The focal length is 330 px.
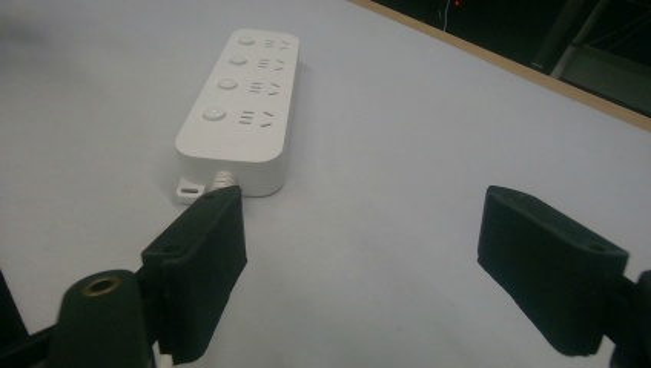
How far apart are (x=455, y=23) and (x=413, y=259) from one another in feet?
6.71

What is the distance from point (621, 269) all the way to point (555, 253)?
0.01 meters

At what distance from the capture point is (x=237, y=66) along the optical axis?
0.28 meters

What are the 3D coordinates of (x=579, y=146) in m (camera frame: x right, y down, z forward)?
(0.249, -0.036, 0.323)

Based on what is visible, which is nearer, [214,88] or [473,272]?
[473,272]

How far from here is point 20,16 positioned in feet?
1.20

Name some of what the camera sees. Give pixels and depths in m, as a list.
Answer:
- power strip (234, 108): 0.238 m

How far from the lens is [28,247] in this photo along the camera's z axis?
0.583 ft

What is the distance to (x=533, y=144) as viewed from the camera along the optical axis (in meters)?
0.31

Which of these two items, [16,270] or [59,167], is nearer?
[16,270]

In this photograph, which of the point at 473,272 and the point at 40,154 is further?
the point at 40,154

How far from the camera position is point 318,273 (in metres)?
0.19

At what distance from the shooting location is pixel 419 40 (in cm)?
46.2

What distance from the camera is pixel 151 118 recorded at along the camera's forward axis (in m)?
0.27

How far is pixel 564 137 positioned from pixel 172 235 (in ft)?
1.25

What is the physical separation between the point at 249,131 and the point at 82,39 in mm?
267

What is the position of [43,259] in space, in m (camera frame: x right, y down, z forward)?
(-0.148, 0.040, 0.174)

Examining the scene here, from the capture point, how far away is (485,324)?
18.1cm
